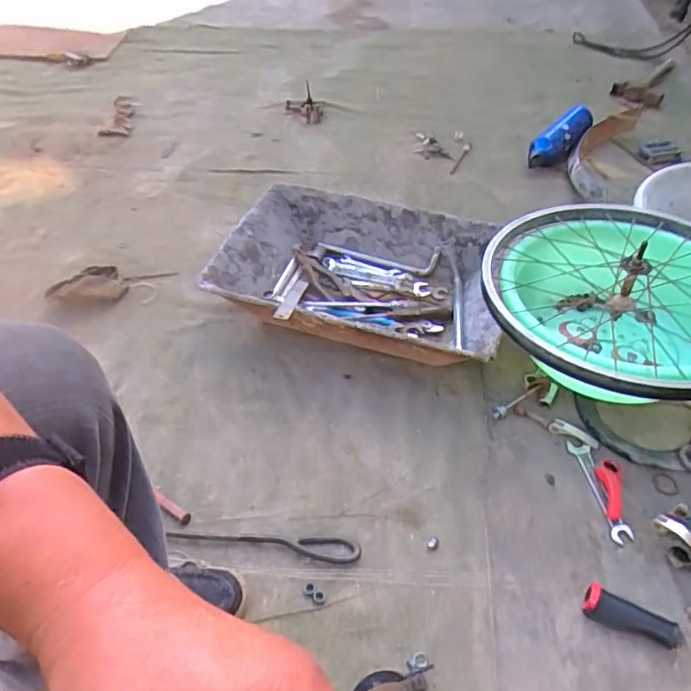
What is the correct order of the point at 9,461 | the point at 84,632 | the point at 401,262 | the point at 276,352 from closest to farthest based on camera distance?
1. the point at 84,632
2. the point at 9,461
3. the point at 276,352
4. the point at 401,262

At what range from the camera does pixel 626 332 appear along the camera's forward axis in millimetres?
893

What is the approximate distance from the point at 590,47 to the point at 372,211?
840 millimetres

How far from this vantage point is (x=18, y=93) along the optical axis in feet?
5.34

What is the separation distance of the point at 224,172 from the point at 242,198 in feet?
0.40

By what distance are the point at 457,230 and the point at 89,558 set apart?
859 mm

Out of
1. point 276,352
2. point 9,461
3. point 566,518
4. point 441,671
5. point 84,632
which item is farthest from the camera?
point 276,352

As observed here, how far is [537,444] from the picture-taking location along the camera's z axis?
0.81 m

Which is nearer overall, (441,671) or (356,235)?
(441,671)

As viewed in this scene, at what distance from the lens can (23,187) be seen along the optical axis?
4.120 ft

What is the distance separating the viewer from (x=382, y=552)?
2.373 ft

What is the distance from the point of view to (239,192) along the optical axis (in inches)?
48.77

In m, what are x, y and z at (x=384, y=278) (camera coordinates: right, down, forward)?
(0.070, -0.121, 1.022)

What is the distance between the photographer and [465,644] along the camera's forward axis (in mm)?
653

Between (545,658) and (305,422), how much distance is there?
430mm

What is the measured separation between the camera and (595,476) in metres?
0.77

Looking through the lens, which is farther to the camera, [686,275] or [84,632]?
[686,275]

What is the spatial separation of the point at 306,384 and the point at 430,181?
552mm

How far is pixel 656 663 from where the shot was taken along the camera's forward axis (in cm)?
62.4

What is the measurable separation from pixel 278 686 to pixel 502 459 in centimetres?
67.0

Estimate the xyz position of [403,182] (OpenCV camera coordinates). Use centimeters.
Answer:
(12.3, -34.4, 119.9)

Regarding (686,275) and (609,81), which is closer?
(686,275)

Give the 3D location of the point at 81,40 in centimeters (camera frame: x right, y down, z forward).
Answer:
(-80.8, -93.2, 173.3)
